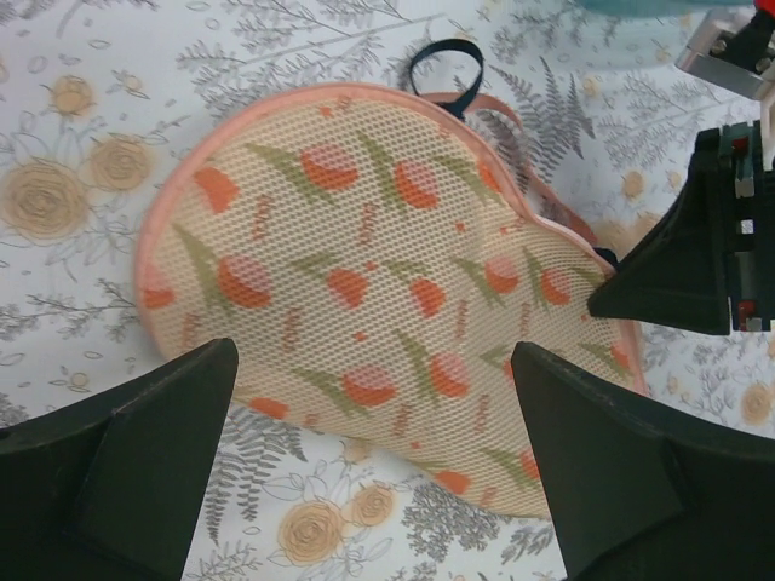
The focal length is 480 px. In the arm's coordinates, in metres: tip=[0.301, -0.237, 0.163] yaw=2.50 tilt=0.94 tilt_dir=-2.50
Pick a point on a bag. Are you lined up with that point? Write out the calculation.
Bag: at (345, 233)
Where the gripper would land if lowered straight down: (312, 334)
Gap right in the picture ≈ 0.014 m
Gap up in the picture ≈ 0.048 m
Picture right, in the arm's axes = (cos(yaw), sin(yaw)) = (cos(2.50), sin(2.50)) = (-0.801, 0.598)
Picture up, in the arm's axes = (-sin(yaw), cos(yaw)) = (-0.598, -0.801)
Move = gap right * picture right + gap up * picture up = 0.014 * (-0.801, 0.598) + 0.048 * (-0.598, -0.801) = (-0.040, -0.030) m
New position = tip + move = (0.301, -0.237) + (-0.040, -0.030) = (0.261, -0.267) m
Distance to move = sqrt((-0.040)^2 + (-0.030)^2) = 0.050 m
Lined up (within 0.02 m)? 0.050 >= 0.02, so no
